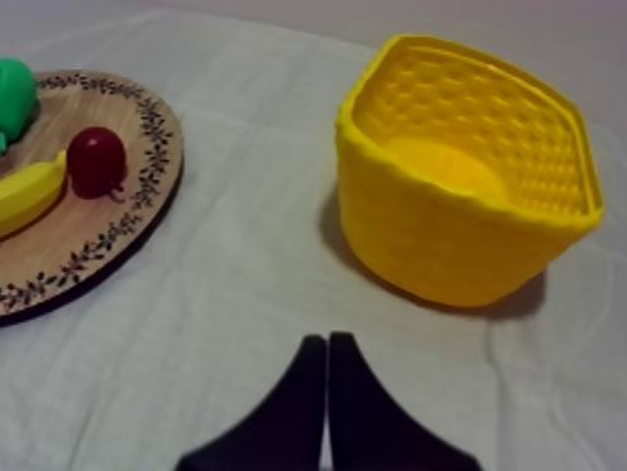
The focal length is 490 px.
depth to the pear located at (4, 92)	35.8cm
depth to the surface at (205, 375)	27.2cm
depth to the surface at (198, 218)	35.5cm
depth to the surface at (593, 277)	38.0cm
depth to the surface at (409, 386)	28.7cm
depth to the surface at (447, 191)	25.2cm
